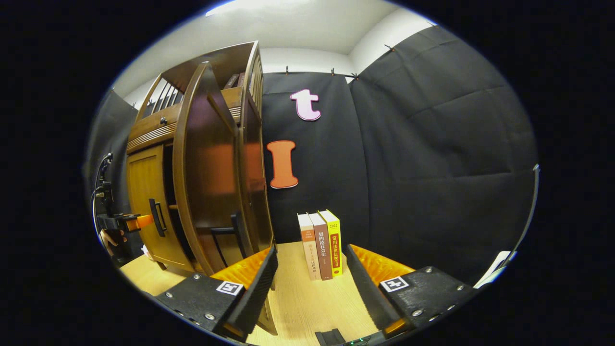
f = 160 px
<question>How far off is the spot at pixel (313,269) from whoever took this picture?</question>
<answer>Close to 18.4 inches.</answer>
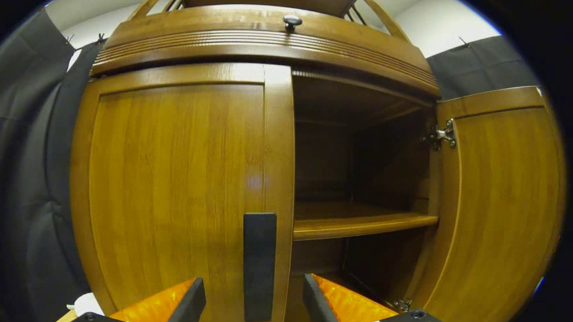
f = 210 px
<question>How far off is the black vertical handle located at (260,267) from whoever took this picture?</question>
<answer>Close to 7.0 inches.</answer>
